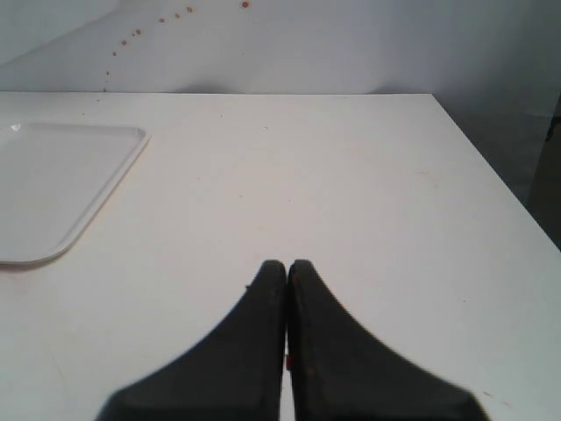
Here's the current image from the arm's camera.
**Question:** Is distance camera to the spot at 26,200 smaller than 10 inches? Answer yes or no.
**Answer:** No

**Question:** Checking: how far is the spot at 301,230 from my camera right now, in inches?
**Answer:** Approximately 17 inches.

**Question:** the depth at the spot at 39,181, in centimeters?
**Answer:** Somewhere near 48 centimeters.

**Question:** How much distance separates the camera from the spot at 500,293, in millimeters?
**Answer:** Roughly 355 millimeters.

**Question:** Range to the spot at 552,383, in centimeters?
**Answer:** The spot at 552,383 sits about 29 centimeters away.

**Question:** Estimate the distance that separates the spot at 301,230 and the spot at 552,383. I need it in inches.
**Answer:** approx 9 inches

